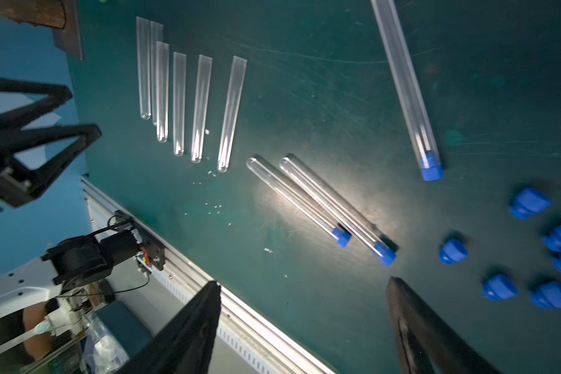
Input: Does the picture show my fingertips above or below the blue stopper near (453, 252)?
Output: below
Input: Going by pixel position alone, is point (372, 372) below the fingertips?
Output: yes
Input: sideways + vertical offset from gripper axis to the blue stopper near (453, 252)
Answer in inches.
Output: right by 5.2 / down by 2.0
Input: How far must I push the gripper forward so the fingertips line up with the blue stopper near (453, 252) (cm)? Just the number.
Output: 7.3
